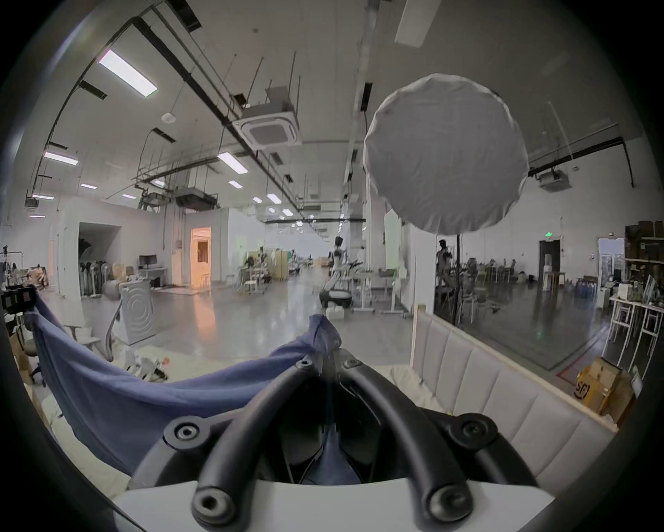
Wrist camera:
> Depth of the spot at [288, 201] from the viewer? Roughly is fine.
Roughly 7.7 m.
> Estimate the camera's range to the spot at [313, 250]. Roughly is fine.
Roughly 7.8 m.
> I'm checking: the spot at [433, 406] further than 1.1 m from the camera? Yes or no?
No.
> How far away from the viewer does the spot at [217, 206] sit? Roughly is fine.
Roughly 6.7 m.
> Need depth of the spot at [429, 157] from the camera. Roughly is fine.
Roughly 0.8 m.
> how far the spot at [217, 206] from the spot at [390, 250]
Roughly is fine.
Roughly 6.7 m.
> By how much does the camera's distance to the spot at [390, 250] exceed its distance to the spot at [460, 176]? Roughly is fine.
Roughly 3.5 m.
